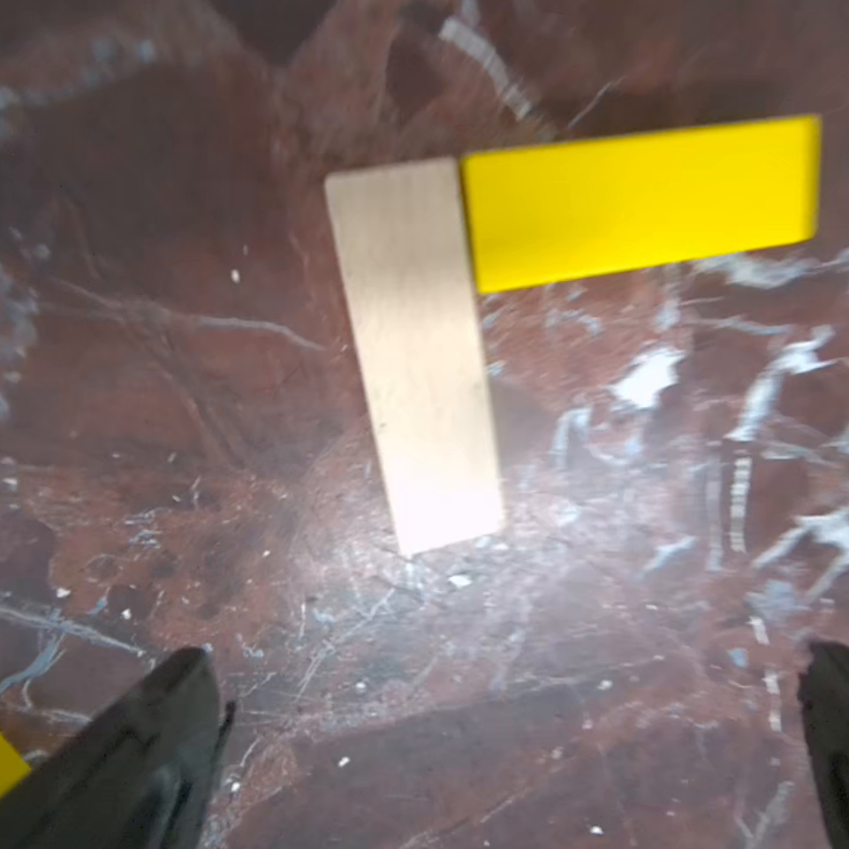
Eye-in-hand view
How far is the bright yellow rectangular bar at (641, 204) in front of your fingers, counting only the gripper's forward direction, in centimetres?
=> 8.1 cm
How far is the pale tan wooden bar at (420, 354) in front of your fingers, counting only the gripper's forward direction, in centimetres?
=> 6.2 cm
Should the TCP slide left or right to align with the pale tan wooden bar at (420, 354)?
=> left
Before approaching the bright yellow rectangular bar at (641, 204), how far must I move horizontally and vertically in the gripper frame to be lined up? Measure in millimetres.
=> right by 32 mm; up by 50 mm
